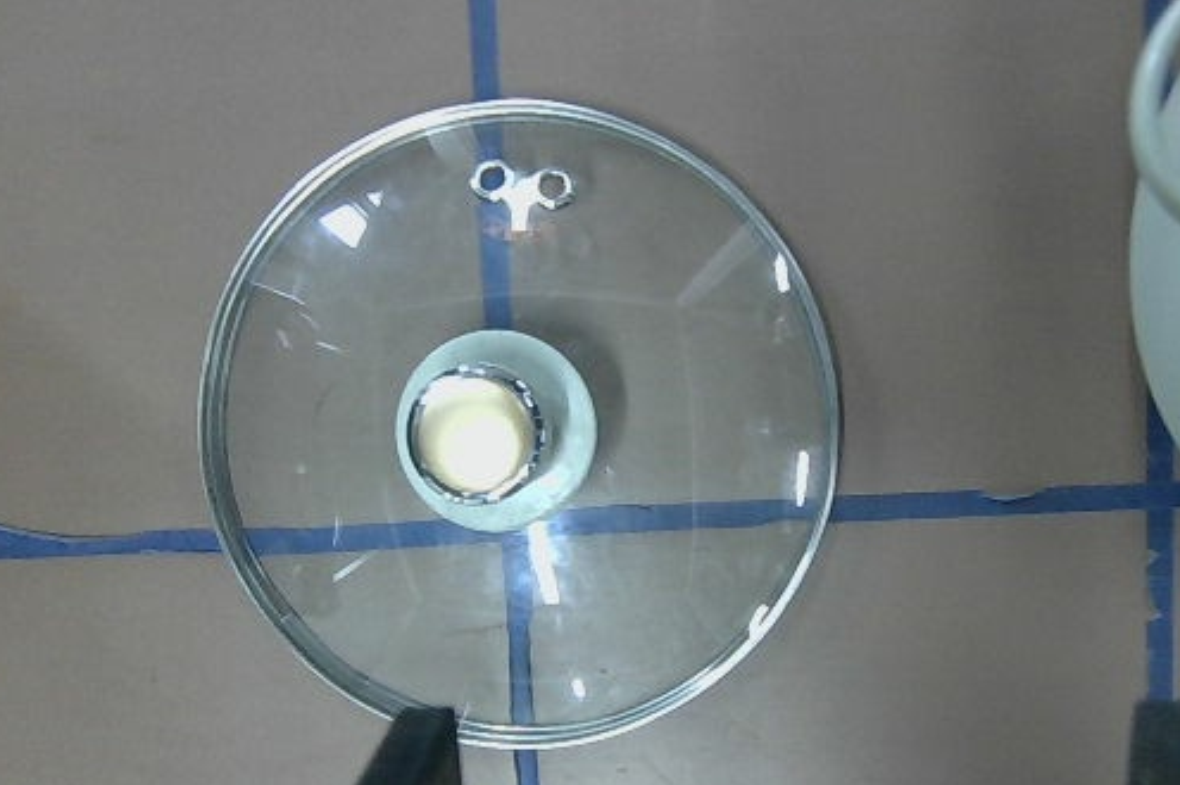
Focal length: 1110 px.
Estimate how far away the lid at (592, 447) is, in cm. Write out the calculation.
Physical span ≈ 23.8 cm
Edge pixels: (214, 315), (823, 528)
Apparent span = √((823 - 214)² + (528 - 315)²) = 645 px
Distance from the camera = focal length · physical span / apparent span = 1110 · 23.8 / 645 = 41.0 cm
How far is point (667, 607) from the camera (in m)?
0.416
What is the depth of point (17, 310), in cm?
41.9
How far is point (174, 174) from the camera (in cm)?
41.2
